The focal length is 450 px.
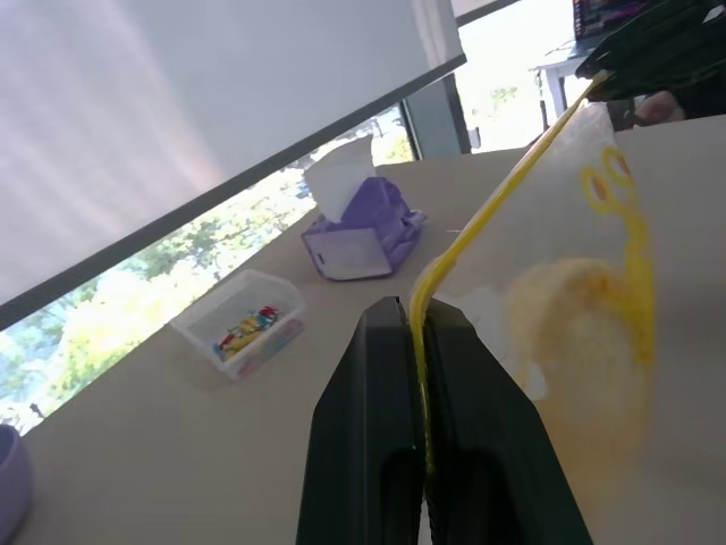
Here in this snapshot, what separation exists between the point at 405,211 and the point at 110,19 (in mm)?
559

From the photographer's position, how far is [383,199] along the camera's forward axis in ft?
1.526

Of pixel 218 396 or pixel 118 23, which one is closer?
pixel 218 396

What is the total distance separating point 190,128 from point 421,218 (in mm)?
473

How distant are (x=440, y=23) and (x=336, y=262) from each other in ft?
3.329

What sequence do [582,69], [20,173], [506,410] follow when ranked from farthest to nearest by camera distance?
1. [20,173]
2. [582,69]
3. [506,410]

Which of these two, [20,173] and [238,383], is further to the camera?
[20,173]

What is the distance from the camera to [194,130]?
76.6cm

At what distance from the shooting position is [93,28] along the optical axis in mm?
654

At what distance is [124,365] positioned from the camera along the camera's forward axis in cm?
51.3

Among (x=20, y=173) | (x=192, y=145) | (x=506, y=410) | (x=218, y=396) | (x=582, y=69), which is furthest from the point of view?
(x=192, y=145)

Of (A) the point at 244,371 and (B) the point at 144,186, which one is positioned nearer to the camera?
(A) the point at 244,371

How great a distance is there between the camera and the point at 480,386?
67 mm

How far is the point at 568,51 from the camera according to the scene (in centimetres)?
130.2

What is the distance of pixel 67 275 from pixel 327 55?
65.8 centimetres

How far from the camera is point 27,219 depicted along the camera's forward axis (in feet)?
2.034

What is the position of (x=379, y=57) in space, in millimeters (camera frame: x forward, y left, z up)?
(1049, -40, 518)

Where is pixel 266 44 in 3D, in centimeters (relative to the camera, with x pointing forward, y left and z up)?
(84.3, 18.3, 44.1)

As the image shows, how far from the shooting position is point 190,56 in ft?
2.462

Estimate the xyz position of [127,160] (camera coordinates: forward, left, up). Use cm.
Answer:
(70.1, 37.0, 18.4)

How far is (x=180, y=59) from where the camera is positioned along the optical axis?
741 mm

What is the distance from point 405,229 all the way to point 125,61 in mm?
545

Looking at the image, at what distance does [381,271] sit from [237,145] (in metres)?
0.498
